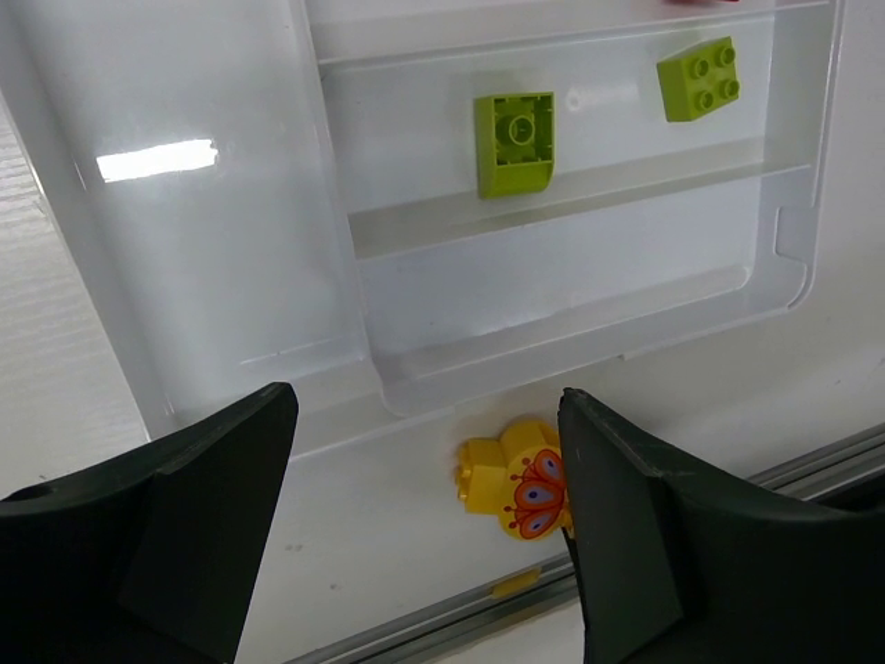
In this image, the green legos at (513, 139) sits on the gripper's right.
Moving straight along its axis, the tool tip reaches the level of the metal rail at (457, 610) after 1.0cm.
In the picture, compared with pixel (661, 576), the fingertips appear higher.
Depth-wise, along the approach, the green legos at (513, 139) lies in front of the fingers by 14.9cm.
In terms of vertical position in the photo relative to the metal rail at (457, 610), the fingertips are further up.
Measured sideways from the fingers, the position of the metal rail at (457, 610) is 1.6cm right.
